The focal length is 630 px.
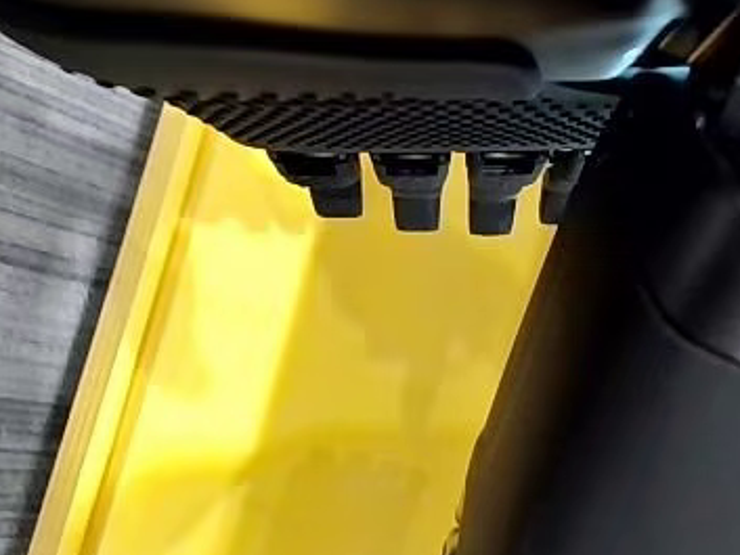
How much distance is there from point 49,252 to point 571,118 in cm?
53.0

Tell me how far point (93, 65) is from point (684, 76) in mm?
52

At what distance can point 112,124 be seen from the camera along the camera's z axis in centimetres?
54.7

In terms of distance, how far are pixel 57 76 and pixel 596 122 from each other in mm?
532

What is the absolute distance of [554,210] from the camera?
116mm

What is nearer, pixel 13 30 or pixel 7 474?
pixel 13 30

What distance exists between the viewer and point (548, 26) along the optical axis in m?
0.05

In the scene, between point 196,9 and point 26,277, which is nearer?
point 196,9

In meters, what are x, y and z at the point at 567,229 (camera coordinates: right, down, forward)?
(0.021, -0.005, 0.064)

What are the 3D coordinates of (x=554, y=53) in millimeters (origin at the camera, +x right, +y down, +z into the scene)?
(16, -20, 55)

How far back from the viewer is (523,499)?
0.07 meters

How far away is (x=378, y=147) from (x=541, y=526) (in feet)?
0.18

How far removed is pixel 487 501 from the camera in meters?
0.07

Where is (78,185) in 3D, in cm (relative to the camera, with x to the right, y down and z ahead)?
(-22.4, -7.3, 54.0)

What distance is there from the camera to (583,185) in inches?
2.50

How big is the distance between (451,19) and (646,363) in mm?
34

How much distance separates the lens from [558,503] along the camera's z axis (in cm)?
6.2

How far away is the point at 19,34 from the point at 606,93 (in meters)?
0.05

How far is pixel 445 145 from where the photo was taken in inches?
3.53

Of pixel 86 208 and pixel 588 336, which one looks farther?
pixel 86 208

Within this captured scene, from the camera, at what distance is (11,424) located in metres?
0.53
